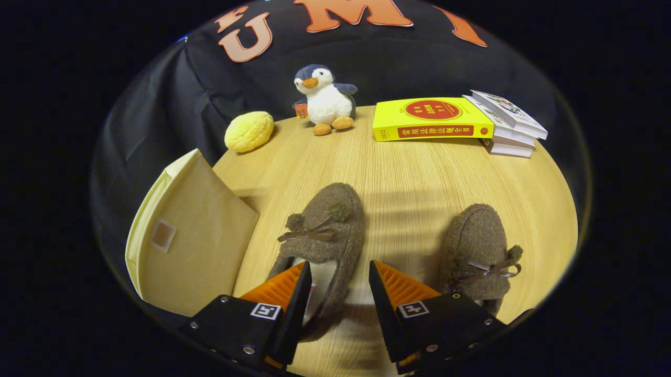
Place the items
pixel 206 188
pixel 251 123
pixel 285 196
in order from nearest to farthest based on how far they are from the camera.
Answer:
pixel 206 188 → pixel 285 196 → pixel 251 123

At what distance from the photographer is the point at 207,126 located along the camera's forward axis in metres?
0.634

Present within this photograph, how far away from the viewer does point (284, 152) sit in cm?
42.1

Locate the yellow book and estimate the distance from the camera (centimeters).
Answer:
[435,131], 29.0 centimeters

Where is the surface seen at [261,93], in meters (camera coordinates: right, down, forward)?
(-0.373, -0.548, 0.610)

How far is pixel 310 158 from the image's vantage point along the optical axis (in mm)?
371

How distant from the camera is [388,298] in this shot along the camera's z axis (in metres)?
0.083

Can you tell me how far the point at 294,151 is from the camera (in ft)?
1.339

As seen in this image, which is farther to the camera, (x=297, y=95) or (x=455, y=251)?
(x=297, y=95)

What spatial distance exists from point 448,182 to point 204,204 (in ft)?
1.210

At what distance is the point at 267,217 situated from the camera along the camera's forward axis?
0.303 m

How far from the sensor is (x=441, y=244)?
0.192 metres

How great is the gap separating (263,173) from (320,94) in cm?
27.0

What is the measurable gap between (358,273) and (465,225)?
14.5cm

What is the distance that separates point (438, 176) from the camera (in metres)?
0.256

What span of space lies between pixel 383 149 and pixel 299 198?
198mm

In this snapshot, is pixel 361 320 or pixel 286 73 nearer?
pixel 361 320

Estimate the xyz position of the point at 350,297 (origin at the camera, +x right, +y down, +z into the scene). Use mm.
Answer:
(11, 147, 181)
